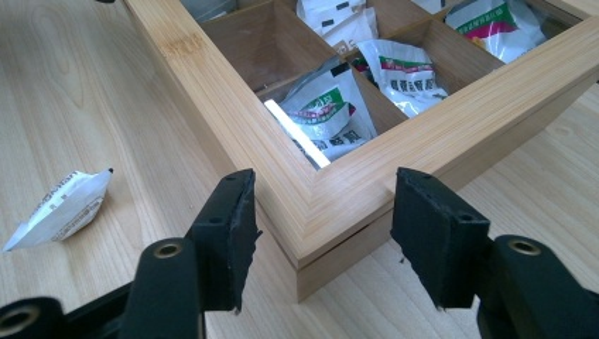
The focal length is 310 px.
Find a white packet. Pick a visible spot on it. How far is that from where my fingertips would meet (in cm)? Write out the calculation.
Where the fingertips would meet: pixel (323, 193), depth ≈ 11.2 cm
White packet: pixel (67, 208), depth ≈ 18.0 cm
Forward = object depth − fingertip depth = 18.0 − 11.2 = 6.8 cm
Right of the fingertips ≈ -14.5 cm
Down from the fingertips ≈ 1.4 cm
Distance = √(forward² + right² + down²) = √(6.8² + (-14.5)² + 1.4²) = 16.1 cm
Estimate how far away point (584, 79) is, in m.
0.153
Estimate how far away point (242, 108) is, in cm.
12.1
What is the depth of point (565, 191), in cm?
20.6
